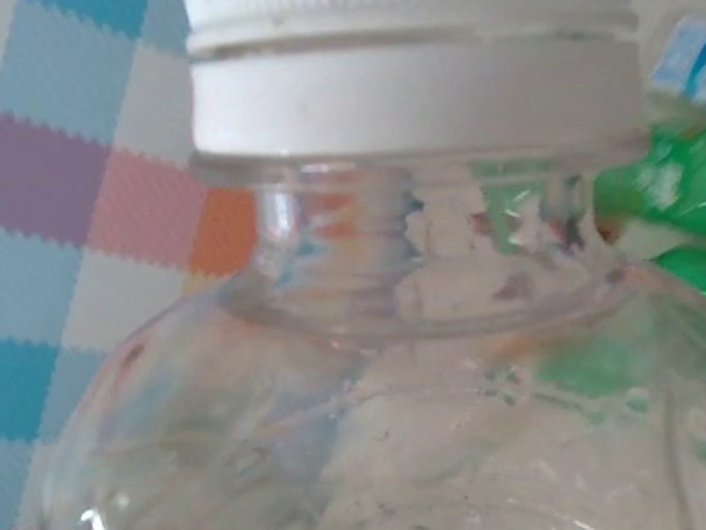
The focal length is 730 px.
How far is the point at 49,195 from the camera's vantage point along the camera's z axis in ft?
2.003

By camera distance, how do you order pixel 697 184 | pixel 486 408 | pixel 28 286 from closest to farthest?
pixel 486 408, pixel 697 184, pixel 28 286

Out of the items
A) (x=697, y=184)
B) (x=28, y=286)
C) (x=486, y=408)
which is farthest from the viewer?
(x=28, y=286)

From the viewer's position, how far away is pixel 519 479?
0.217 ft

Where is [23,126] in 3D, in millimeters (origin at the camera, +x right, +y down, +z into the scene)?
(-250, -104, 594)

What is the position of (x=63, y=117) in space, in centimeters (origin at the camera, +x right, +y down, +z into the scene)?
(-22.4, -11.4, 60.6)

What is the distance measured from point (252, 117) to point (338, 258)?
0.68 inches

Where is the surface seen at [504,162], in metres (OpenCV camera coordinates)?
(0.016, -0.011, 0.076)

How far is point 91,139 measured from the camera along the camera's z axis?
2.028 feet

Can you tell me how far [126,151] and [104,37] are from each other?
0.088m

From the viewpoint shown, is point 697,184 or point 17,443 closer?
point 697,184

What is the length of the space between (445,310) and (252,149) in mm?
27

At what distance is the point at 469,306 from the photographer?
3.09 inches

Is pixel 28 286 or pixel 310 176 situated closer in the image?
pixel 310 176

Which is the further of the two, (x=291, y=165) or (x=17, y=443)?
(x=17, y=443)

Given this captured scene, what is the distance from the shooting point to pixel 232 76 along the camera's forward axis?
0.260ft

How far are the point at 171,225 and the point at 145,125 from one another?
8.6 centimetres

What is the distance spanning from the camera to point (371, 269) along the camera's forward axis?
8.0 centimetres

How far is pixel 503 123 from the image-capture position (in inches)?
2.97

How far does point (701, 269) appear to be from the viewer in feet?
1.187

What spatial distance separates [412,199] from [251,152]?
1.8cm

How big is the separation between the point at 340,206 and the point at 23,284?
595 millimetres

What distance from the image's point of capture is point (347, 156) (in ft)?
0.251
